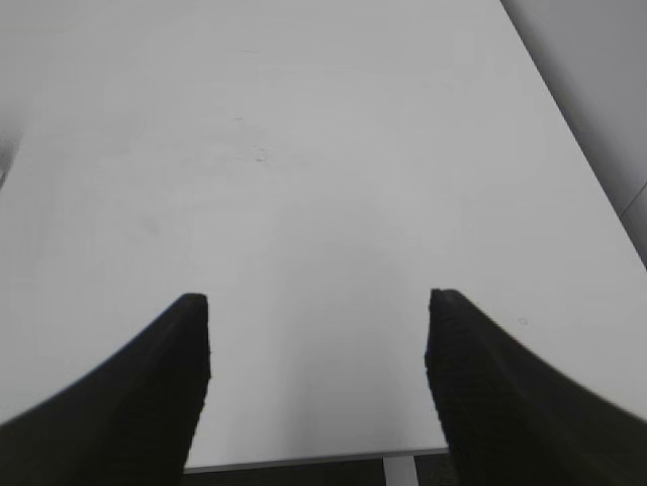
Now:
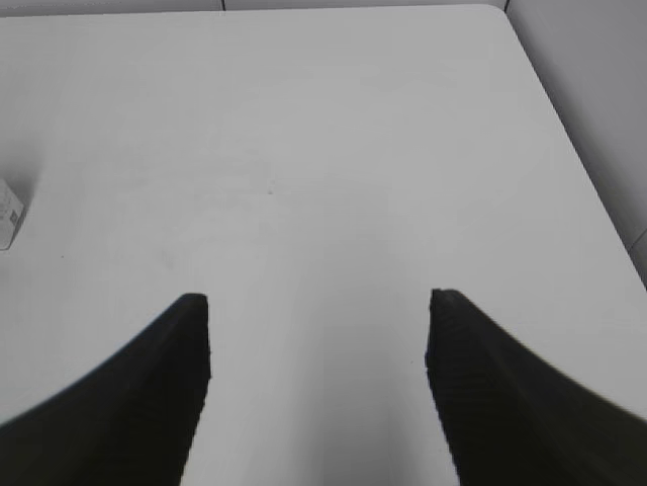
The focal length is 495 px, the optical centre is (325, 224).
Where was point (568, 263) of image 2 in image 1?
[563, 229]
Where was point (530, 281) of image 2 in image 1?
[525, 247]
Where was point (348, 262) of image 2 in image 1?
[340, 229]
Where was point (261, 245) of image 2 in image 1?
[251, 212]
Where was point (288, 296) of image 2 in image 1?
[279, 261]
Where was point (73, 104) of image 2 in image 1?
[59, 77]
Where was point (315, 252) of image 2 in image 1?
[307, 219]
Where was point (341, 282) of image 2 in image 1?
[333, 248]
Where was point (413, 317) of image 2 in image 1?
[407, 281]
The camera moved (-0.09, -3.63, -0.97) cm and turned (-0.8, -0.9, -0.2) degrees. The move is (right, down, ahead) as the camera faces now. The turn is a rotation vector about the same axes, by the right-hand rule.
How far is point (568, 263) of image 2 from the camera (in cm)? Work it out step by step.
Same point in image 1: (563, 229)
Lens distortion: small
With the camera's turn undone = (563, 229) rotated by (0.8, 0.9, 0.2) degrees = (573, 223)
Parallax in y = 223 - 263 = -40 px
Pixels from centre = 223 - 224 = -1 px
Depth = (focal length * move down - pixels from centre * move ahead) / parallax = (495 * (-3.63) - (-1) * (-0.97)) / (-40) = (-1796.85 - 0.97) / (-40) = -1797.82 / (-40) = 44.9 cm
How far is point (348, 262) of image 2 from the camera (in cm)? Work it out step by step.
Same point in image 1: (340, 229)
Lens distortion: small
With the camera's turn undone = (340, 229) rotated by (0.8, 0.9, 0.2) degrees = (348, 222)
Parallax in y = 222 - 262 = -40 px
Pixels from centre = 222 - 224 = -2 px
Depth = (focal length * move down - pixels from centre * move ahead) / parallax = (495 * (-3.63) - (-2) * (-0.97)) / (-40) = (-1796.85 - 1.94) / (-40) = -1798.79 / (-40) = 45.0 cm
